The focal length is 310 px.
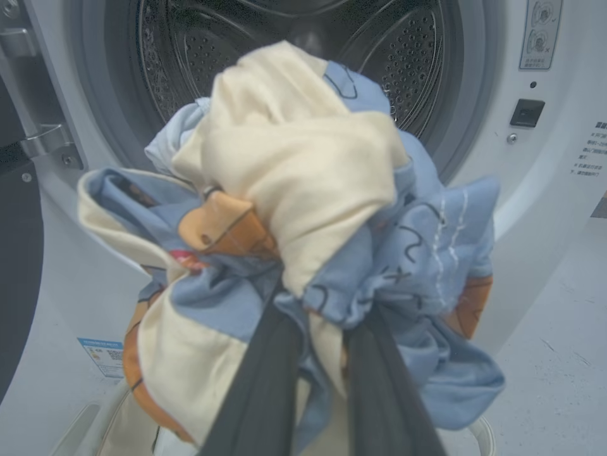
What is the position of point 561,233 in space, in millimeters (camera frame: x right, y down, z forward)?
(247, 6, 280)

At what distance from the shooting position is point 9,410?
20.00 inches

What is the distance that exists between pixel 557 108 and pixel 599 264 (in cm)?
87.8

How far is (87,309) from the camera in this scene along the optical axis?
0.402 m

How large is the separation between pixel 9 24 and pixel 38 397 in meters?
0.562

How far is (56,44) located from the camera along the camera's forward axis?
0.232m

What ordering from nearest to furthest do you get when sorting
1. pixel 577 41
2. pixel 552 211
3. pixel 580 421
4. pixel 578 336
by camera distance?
pixel 577 41 < pixel 552 211 < pixel 580 421 < pixel 578 336

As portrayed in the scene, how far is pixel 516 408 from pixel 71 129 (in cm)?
71.6

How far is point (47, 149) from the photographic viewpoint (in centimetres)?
26.5

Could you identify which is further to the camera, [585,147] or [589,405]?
[589,405]

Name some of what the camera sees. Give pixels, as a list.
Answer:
- clothes (306,164)

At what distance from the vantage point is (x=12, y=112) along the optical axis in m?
0.233

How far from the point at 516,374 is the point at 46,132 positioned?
0.754m

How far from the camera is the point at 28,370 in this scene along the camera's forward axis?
56.4 centimetres

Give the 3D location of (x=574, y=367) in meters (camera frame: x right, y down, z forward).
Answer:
(0.525, 0.273, 0.561)

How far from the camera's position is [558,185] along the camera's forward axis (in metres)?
0.250

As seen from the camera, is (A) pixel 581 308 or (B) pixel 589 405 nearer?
(B) pixel 589 405

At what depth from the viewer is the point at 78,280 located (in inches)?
14.56
